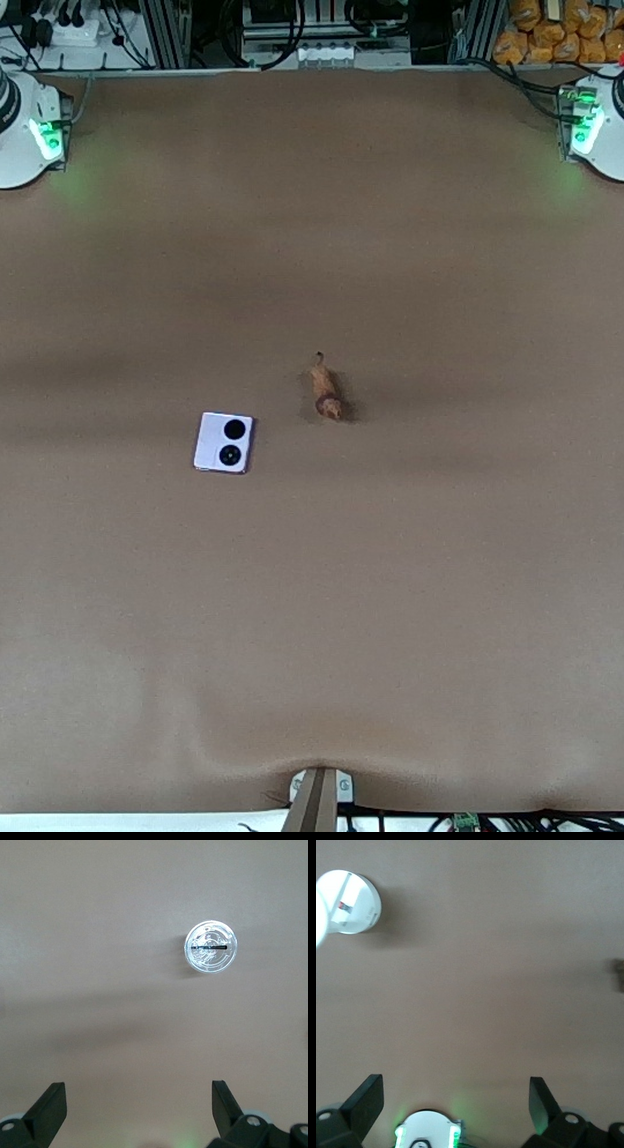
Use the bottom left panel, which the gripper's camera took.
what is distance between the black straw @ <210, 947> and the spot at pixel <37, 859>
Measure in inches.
It's about 17.6 inches.
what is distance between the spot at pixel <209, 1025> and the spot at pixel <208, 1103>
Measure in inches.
It's about 8.7 inches.
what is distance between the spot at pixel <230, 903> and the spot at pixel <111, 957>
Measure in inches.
It's about 12.2 inches.
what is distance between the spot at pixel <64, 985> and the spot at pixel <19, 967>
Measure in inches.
It's about 4.8 inches.
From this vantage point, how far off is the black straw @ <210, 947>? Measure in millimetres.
I'd say 452 millimetres.
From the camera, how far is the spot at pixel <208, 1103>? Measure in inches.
Looks like 26.2 inches.
